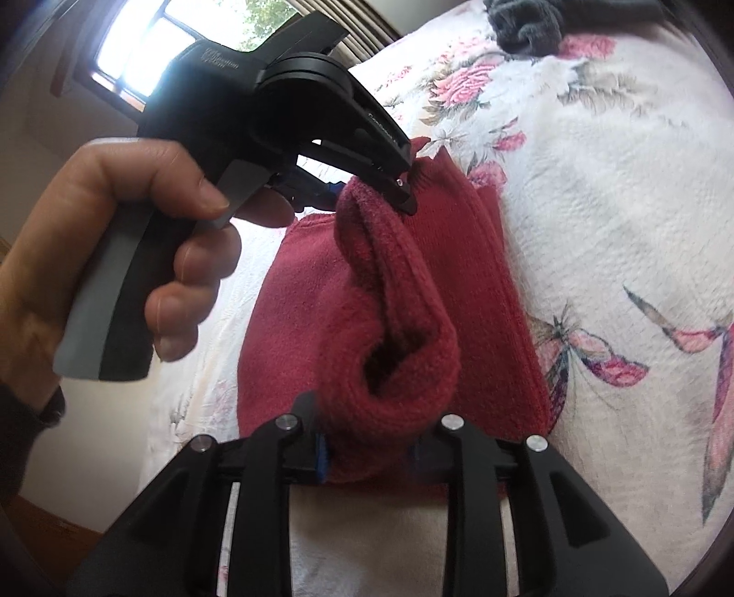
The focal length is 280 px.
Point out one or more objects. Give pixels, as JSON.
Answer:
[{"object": "bright window", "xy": [183, 41]}, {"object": "red sweater", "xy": [399, 321]}]

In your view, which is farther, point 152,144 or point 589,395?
point 589,395

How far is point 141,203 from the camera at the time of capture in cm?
7.9

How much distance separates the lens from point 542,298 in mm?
142

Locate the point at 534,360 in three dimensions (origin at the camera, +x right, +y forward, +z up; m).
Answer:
(0.081, 0.119, -0.029)

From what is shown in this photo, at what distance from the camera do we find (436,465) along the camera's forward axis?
0.224 ft

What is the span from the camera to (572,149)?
0.155m

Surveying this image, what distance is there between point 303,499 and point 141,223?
21.8 centimetres

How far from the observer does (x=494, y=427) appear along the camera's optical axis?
116 mm

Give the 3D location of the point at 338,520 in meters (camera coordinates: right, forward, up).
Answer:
(-0.022, 0.157, -0.155)

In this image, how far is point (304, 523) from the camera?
17.0 cm

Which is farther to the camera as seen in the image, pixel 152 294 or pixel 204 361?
pixel 204 361

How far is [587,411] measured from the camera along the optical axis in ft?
0.321

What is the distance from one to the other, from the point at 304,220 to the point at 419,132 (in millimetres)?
197

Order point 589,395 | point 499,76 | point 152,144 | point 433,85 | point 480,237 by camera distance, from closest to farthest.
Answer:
point 152,144 < point 589,395 < point 480,237 < point 499,76 < point 433,85

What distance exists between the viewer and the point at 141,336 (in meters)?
0.086

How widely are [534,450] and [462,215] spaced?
169 mm

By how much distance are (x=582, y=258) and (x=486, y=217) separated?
0.074 metres
